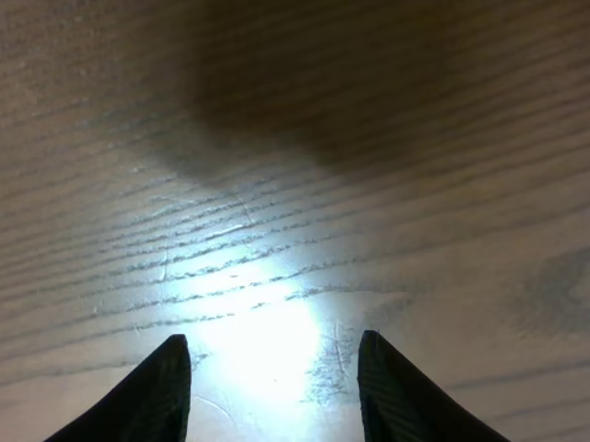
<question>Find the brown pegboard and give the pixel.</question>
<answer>brown pegboard not visible</answer>
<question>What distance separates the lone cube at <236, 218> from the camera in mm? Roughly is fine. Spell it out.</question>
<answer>lone cube not visible</answer>
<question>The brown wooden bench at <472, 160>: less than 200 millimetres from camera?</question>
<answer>yes</answer>
